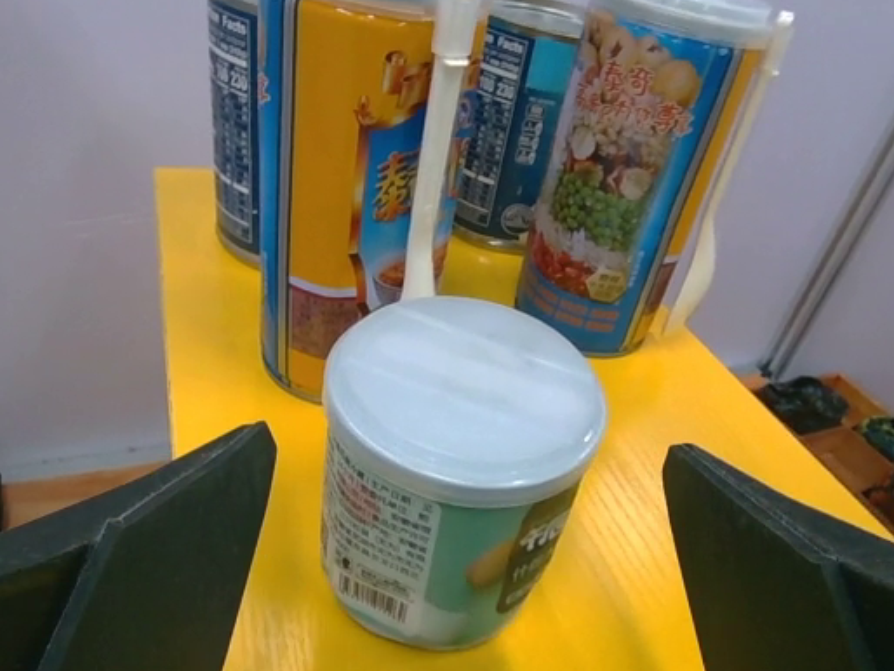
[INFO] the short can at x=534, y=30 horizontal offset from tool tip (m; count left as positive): -0.024
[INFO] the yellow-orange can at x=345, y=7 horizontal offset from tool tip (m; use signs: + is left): +0.033
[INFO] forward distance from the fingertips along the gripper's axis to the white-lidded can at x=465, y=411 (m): 0.008
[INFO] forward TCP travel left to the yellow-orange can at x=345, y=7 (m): 0.095
